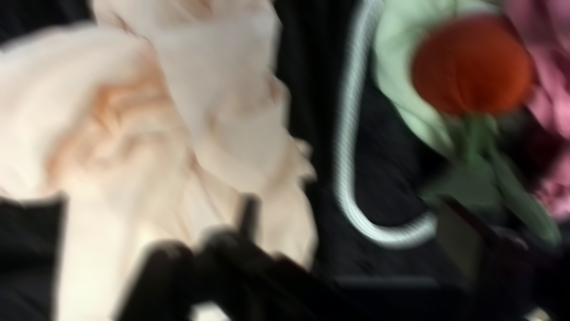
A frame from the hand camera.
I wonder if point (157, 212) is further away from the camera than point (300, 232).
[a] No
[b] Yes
a
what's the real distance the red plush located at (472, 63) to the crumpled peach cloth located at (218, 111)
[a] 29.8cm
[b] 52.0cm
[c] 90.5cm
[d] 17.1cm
d
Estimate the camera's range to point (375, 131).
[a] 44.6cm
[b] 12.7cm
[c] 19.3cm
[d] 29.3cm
d
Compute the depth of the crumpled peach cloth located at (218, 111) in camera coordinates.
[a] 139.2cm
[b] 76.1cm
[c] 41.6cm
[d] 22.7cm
d
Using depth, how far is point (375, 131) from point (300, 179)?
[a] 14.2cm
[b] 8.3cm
b
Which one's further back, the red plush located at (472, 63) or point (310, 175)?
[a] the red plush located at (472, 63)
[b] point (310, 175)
b
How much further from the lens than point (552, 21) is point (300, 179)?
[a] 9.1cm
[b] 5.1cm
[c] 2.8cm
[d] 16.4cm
a
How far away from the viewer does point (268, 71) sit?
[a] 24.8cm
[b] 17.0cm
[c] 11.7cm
a
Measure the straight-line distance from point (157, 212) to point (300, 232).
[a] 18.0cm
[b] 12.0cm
b
